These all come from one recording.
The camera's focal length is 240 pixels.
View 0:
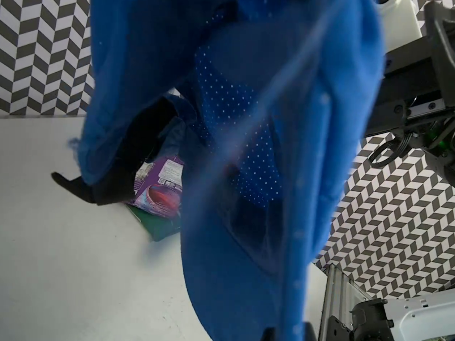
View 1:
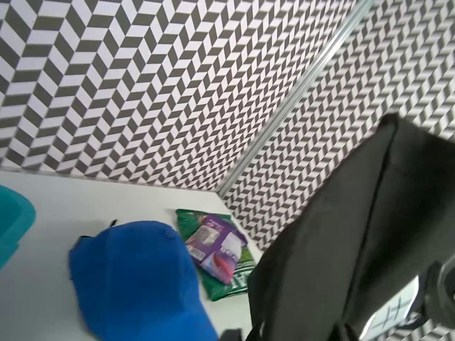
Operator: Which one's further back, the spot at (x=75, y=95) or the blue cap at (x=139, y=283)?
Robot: spot at (x=75, y=95)
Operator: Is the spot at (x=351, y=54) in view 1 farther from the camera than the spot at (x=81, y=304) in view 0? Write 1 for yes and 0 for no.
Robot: 1
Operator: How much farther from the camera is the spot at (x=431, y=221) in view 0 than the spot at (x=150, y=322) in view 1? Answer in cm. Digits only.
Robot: 20.4
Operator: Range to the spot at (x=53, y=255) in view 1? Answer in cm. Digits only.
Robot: 40.1
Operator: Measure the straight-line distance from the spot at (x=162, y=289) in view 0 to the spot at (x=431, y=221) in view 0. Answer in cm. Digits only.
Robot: 65.4
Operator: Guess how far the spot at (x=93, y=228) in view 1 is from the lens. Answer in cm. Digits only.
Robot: 48.6
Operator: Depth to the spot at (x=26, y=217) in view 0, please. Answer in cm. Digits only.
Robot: 38.8
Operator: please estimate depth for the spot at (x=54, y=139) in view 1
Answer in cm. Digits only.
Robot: 50.0
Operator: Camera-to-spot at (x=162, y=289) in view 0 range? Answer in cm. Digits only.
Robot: 39.0
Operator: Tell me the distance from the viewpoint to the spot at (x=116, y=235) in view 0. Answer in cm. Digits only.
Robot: 42.9
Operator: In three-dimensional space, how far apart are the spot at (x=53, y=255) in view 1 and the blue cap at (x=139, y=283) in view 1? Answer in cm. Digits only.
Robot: 14.6
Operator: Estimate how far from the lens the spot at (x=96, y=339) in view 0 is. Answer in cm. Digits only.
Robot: 30.5
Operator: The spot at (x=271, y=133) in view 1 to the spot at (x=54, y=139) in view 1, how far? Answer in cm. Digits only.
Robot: 58.6
